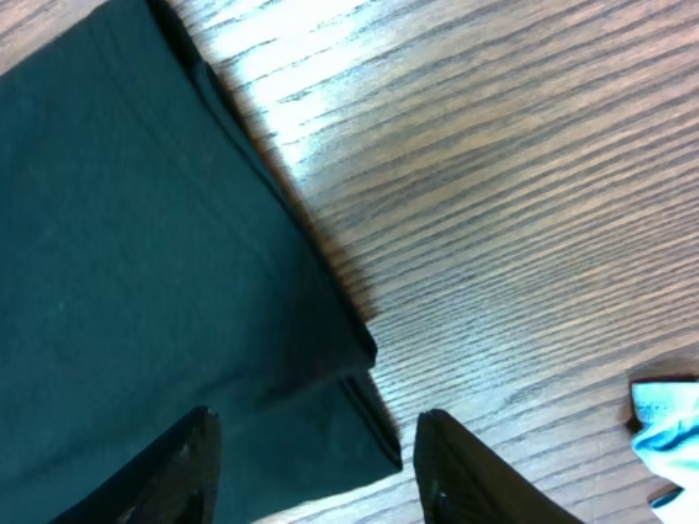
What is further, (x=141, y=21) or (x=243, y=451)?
(x=243, y=451)

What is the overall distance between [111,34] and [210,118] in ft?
0.13

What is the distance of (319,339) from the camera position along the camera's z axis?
18.0cm

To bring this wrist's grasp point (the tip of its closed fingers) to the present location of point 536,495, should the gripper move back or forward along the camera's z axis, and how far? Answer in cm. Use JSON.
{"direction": "back", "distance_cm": 3.3}

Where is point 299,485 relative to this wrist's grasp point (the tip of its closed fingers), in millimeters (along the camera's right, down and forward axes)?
(-15, 62, 108)

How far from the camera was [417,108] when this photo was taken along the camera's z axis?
154 millimetres

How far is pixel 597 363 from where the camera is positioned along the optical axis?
18.4cm

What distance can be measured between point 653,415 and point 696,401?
15 mm

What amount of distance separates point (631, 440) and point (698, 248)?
8.1 cm

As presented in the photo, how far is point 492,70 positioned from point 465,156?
0.089 ft

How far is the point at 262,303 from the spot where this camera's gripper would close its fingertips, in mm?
88

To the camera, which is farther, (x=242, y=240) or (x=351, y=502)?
(x=351, y=502)

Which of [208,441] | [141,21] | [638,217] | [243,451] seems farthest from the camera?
[243,451]

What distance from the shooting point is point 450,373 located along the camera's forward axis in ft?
0.61

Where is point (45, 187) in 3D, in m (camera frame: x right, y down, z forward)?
(-0.107, -0.026, 0.158)

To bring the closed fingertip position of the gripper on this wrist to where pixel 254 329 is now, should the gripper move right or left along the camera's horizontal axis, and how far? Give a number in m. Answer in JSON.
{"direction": "left", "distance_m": 0.030}

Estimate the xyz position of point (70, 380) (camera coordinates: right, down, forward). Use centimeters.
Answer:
(-11.5, 4.9, 18.7)

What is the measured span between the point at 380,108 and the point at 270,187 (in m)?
0.04

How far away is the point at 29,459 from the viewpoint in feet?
0.66

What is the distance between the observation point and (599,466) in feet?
0.66

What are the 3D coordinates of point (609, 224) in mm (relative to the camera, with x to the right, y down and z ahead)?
(88, -13, 167)

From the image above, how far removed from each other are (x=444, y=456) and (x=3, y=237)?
175mm

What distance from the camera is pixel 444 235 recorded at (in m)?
0.17

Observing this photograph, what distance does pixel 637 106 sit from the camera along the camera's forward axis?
154 mm

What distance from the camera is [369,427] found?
0.19 metres

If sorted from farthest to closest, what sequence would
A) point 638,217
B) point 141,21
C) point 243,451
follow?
point 243,451 → point 638,217 → point 141,21

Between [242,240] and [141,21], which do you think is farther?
[242,240]
